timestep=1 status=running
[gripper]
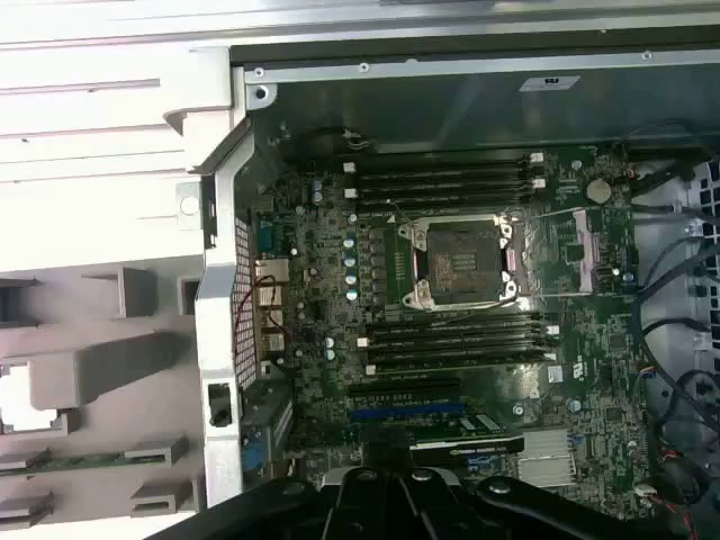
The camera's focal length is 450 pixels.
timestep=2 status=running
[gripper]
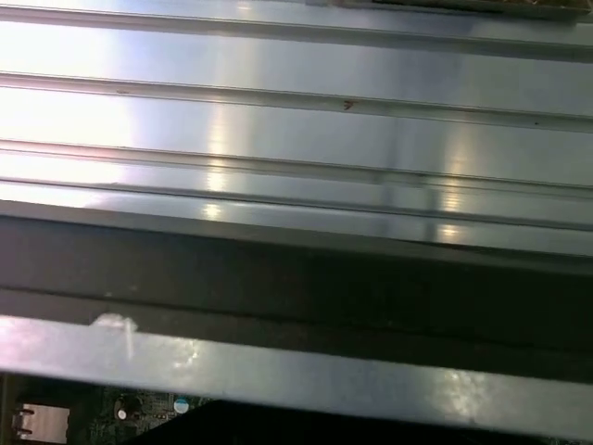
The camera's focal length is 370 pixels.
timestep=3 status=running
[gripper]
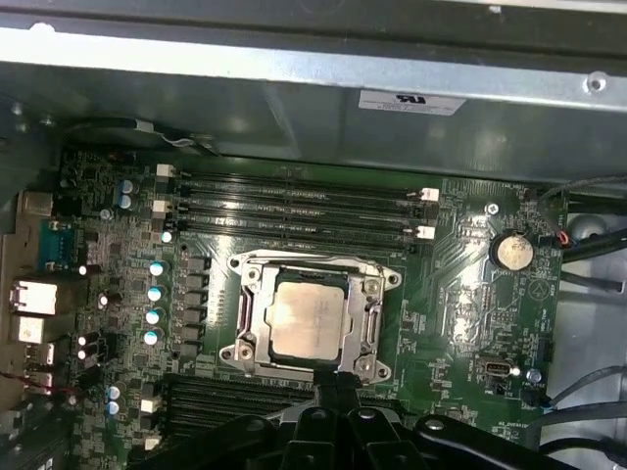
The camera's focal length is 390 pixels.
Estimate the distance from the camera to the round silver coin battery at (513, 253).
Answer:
22.1 centimeters
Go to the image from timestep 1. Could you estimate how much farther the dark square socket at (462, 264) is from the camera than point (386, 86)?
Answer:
13.1 centimeters
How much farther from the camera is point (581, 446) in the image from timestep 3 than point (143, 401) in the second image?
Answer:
3.4 centimeters
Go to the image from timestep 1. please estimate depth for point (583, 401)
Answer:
35.9 centimeters
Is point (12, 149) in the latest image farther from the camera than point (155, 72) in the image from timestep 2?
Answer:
no
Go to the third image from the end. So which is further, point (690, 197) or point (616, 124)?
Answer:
point (690, 197)
